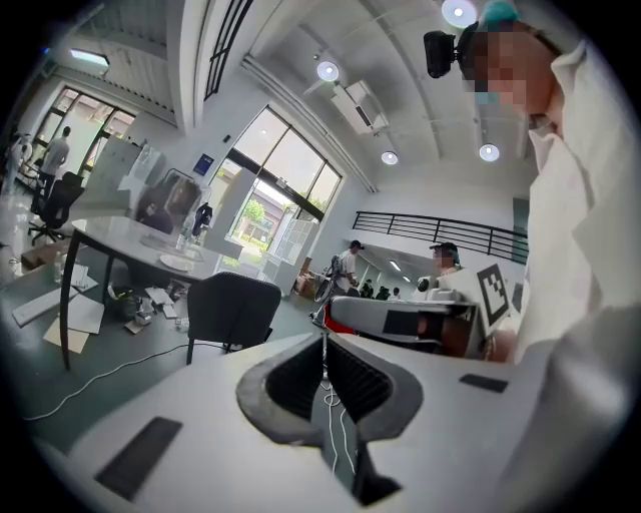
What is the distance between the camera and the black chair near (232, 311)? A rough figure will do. 0.6 meters.
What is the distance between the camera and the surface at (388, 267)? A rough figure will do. 6.4 meters.
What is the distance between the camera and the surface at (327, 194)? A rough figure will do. 5.4 meters.
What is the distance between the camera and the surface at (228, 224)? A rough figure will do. 2.1 meters.
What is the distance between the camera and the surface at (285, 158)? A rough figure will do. 4.0 meters.
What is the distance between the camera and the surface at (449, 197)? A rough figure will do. 3.7 meters.
